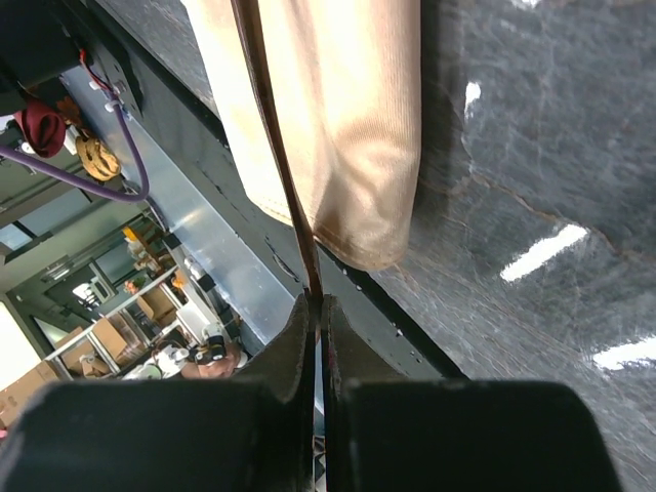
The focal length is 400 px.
The spot at pixel 555,226 sits 98 mm from the camera.
The spot at pixel 444,79 sits 96 mm from the camera.
The spot at pixel 213,253 sits 539 mm from the camera.
The spot at pixel 271,18 sits 106 mm from the camera.
The spot at pixel 142,77 sits 293 mm from the camera.
The spot at pixel 198,147 sits 287 mm from the camera.
Going straight from the spot at pixel 213,253 to the spot at pixel 198,147 covers 270 mm.
As the crow flies, the spot at pixel 555,226 to the spot at pixel 271,18 is 91 mm.
